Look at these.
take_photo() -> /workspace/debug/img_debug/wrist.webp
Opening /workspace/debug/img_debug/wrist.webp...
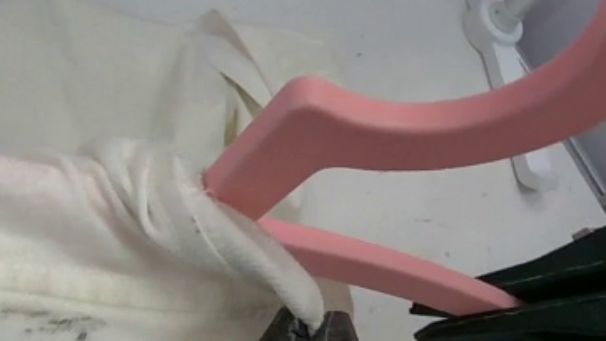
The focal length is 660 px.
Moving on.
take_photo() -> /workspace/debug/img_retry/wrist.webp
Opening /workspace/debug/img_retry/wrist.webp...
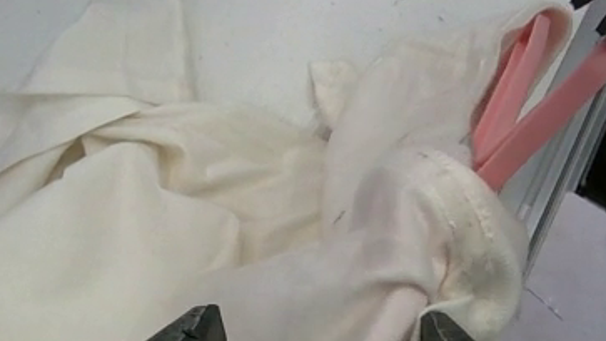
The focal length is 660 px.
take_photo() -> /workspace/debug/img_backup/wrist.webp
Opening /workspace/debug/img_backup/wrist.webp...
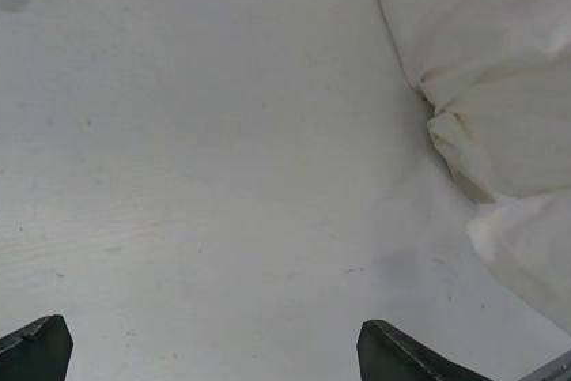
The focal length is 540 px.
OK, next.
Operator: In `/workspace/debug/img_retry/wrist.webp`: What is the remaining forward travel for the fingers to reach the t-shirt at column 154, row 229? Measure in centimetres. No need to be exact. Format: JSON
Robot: {"result_cm": 22}
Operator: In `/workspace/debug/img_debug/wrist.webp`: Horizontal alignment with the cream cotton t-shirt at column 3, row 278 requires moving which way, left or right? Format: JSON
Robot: {"result": "left"}
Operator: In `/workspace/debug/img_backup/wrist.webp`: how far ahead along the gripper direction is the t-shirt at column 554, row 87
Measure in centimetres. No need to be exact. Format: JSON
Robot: {"result_cm": 29}
